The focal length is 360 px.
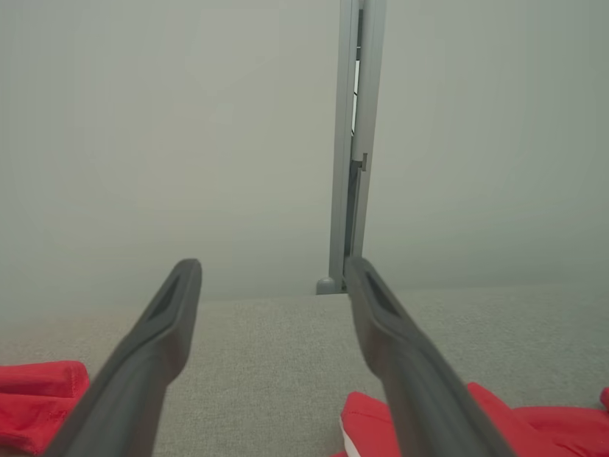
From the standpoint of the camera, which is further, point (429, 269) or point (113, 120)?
point (429, 269)

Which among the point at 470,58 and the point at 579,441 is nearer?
the point at 579,441

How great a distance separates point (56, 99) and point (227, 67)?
0.998 ft

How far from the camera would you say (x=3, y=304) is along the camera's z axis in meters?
0.734

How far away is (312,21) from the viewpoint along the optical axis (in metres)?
0.601

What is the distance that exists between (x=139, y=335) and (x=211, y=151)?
24.66 inches

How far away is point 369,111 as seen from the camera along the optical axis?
0.673m

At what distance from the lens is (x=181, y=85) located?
61.5 cm

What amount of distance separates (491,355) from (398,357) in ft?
1.146

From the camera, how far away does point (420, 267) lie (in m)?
0.804

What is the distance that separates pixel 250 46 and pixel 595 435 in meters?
0.642

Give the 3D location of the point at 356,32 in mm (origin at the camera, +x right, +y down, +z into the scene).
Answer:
(86, -327, 621)

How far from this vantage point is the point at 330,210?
28.69 inches

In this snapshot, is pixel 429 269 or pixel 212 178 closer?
pixel 212 178

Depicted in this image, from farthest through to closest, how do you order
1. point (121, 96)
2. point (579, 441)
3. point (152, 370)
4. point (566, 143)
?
point (566, 143)
point (121, 96)
point (579, 441)
point (152, 370)

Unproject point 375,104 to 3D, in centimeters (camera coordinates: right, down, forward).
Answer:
(12.6, -22.2, 66.8)

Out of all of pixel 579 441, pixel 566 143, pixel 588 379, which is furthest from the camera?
pixel 566 143

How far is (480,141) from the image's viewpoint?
709mm

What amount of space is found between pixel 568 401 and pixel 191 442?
31.3cm

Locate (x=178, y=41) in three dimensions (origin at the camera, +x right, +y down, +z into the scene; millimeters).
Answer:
(-207, -307, 590)

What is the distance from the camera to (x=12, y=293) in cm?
72.7

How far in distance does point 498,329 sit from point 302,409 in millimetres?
248

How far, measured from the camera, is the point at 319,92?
64.4 cm
